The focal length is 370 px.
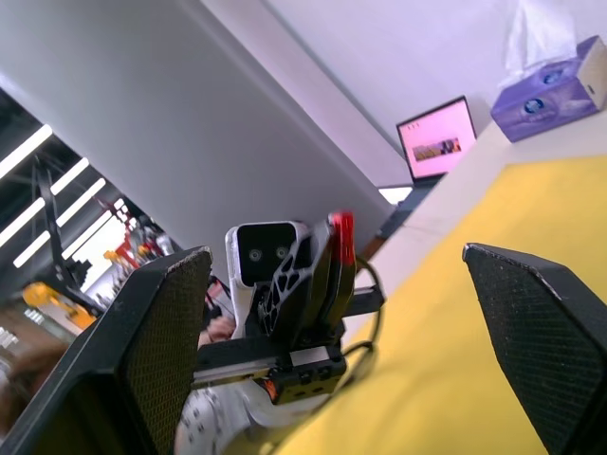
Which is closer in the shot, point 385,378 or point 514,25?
point 385,378

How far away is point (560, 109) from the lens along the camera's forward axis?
0.509 metres

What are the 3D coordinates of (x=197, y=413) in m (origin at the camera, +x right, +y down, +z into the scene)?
(-0.073, 0.126, 0.245)

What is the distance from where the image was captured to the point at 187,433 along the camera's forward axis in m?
0.243

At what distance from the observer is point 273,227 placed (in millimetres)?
240

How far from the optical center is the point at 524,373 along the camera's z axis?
0.254ft

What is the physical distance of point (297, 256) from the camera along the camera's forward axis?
149 mm

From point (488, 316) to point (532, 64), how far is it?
61.1 cm

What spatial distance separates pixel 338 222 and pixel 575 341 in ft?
0.264

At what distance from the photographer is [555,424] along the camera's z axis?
0.224 ft

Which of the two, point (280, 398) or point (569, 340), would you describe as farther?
point (280, 398)

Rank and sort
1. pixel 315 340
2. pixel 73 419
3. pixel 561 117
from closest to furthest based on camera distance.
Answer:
1. pixel 73 419
2. pixel 315 340
3. pixel 561 117

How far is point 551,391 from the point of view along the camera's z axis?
0.069m

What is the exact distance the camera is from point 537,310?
0.072m

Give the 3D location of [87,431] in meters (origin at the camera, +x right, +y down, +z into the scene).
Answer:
(-0.033, 0.031, 0.055)

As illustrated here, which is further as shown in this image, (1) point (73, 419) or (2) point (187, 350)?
(2) point (187, 350)

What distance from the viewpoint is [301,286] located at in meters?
0.146

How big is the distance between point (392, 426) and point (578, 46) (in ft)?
1.913

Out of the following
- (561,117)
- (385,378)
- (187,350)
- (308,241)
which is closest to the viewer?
(187,350)

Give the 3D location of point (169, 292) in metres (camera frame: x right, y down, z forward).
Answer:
(-0.027, 0.013, 0.073)

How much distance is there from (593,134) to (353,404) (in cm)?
43.6

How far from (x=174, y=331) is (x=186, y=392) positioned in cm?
1.9

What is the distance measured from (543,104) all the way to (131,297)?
60.9 cm
